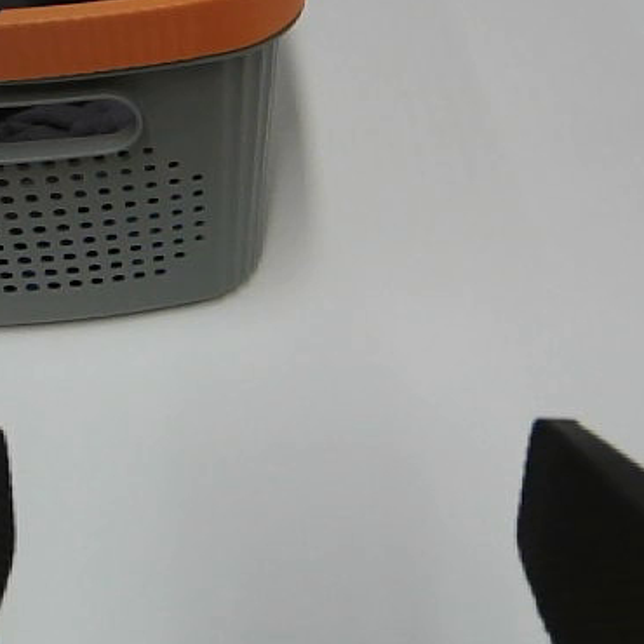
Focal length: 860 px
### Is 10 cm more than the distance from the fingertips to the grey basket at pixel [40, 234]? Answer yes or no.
no

